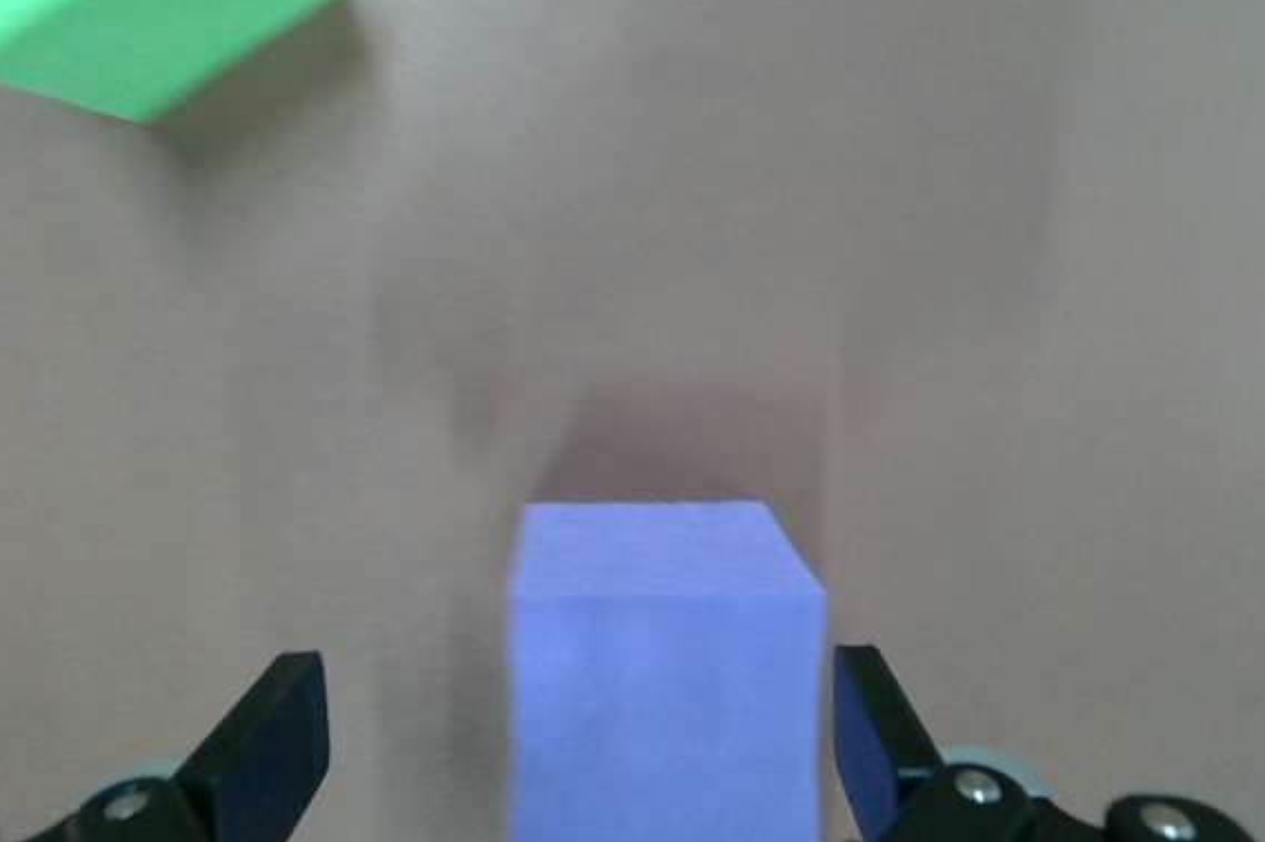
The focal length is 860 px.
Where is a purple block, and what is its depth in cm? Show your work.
Location: (668, 618)
Opposite edges: (510, 690), (817, 690)
Size in pixels = 817 − 510 = 307 px
Physical size ≈ 5.7 cm
Depth = focal length × physical size ÷ size in pixels = 860 × 5.7 ÷ 307 = 16.0 cm
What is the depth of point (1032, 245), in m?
0.217
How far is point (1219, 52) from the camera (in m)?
0.214
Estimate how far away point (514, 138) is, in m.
0.207
